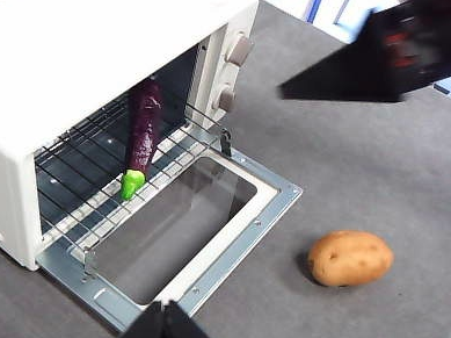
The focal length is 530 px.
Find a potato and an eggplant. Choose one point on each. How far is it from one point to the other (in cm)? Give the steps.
Potato: at (346, 257), depth ≈ 58.3 cm
Eggplant: at (145, 95), depth ≈ 58.6 cm
Offset across the image ≈ 28.5 cm
Depth offset = 58.6 - 58.3 = 0.3 cm
Distance = sqrt(offset across the image^2 + depth offset^2) = sqrt(28.5^2 + 0.3^2) = 28.5 cm
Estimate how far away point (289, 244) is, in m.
0.648
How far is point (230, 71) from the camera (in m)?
0.654
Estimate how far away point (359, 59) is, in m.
0.370
